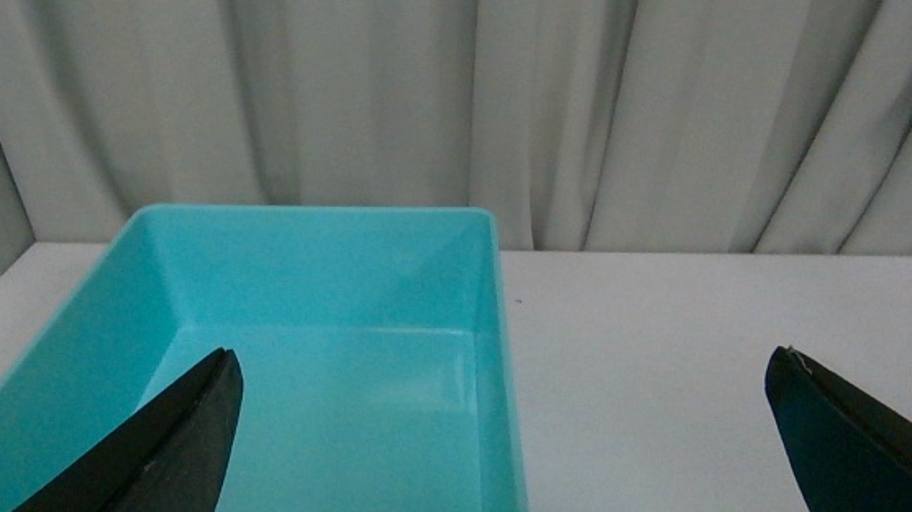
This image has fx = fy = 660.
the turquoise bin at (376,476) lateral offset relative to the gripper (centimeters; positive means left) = 4.3
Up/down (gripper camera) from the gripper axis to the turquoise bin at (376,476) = down
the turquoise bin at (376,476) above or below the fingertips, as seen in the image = below
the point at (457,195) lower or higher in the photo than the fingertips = higher
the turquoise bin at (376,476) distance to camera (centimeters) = 37.9
